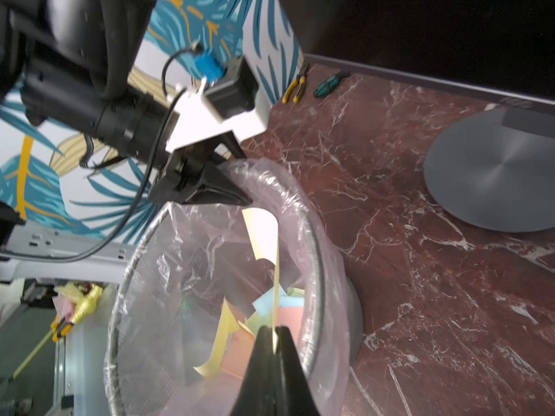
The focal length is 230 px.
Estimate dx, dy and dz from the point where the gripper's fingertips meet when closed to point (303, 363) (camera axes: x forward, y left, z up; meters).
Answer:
(0.042, -0.017, -0.036)

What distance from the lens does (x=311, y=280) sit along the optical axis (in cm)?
15.9

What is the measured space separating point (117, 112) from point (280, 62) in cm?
64.0

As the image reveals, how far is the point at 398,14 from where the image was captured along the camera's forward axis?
0.240 m

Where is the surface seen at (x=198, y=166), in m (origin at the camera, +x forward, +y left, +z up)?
(0.213, 0.073, 0.036)

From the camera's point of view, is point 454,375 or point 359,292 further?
point 359,292

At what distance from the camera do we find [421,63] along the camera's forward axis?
10.45 inches

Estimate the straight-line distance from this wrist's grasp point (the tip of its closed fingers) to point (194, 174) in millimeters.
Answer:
164

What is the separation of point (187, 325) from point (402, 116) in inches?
20.40

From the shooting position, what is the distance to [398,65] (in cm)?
29.0

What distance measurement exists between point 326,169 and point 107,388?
46.6 centimetres

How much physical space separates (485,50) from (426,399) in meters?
0.372

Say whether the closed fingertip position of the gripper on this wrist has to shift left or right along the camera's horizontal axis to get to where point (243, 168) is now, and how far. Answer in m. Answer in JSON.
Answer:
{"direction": "left", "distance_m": 0.033}

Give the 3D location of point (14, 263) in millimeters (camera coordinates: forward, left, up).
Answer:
(290, 335, -66)

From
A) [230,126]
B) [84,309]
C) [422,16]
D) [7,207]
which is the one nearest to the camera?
[230,126]

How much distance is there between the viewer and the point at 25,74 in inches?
6.40

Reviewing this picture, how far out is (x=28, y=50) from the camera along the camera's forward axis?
158 millimetres

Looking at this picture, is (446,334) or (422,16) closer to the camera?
(422,16)

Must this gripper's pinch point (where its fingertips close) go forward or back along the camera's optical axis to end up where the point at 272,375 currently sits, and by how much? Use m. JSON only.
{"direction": "back", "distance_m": 0.027}

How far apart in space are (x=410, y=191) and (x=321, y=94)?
329mm

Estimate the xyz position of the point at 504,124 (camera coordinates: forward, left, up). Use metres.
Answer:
(0.366, -0.351, 0.121)

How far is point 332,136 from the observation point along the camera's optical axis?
0.547 m

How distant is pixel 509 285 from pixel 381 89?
41.4 cm

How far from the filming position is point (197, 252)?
31.2 centimetres

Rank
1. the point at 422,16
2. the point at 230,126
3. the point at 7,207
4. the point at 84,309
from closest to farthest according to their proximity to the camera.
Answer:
the point at 230,126 → the point at 422,16 → the point at 7,207 → the point at 84,309

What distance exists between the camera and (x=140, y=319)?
26.1 centimetres

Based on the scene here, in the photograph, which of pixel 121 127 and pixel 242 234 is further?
pixel 242 234
